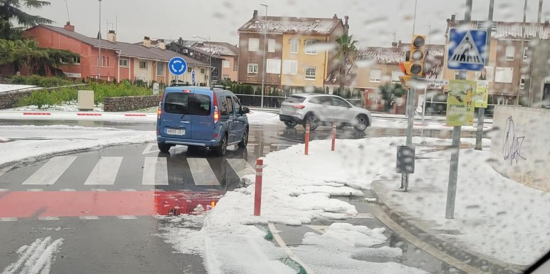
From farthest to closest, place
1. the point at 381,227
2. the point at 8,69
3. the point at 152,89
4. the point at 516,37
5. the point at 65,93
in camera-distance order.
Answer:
1. the point at 8,69
2. the point at 152,89
3. the point at 65,93
4. the point at 381,227
5. the point at 516,37

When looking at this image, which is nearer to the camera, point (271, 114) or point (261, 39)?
point (261, 39)

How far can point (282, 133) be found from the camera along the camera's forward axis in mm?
20515

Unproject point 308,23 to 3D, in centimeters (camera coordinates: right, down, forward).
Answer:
(55, -187, 854)

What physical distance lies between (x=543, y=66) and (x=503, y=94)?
6.28 metres

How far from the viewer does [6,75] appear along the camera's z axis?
41.9 m

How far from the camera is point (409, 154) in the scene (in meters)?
8.67

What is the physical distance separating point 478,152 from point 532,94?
28.3 feet

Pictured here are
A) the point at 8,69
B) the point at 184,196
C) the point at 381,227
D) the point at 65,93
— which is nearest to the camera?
the point at 381,227

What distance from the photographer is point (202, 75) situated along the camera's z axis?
53267mm

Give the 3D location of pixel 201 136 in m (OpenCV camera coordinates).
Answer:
(-1.82, -0.02, 12.90)

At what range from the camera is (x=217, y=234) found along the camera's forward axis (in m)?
6.28

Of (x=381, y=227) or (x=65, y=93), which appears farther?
(x=65, y=93)

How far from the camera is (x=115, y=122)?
22.0m

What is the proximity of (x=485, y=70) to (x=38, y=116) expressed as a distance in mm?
19692

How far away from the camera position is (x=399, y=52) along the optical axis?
9.77 metres

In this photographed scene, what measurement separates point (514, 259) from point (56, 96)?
2680 cm

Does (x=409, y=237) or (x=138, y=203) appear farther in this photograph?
(x=138, y=203)

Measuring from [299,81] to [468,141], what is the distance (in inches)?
347

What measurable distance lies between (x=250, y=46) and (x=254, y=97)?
2658cm

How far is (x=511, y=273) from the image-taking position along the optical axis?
191 inches

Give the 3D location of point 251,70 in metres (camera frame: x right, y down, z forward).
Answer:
(-1.38, -3.86, 29.99)

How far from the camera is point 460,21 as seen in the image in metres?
7.03
